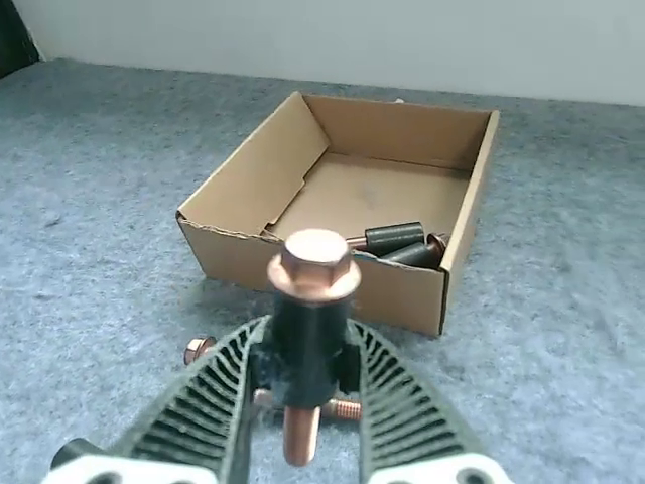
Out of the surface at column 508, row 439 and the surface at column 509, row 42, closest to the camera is the surface at column 508, row 439.
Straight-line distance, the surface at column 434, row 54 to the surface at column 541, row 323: twenty-nine centimetres.
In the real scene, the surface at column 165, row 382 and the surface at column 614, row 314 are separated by twenty-three centimetres, point to point.
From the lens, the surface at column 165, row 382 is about twenty-three centimetres away.
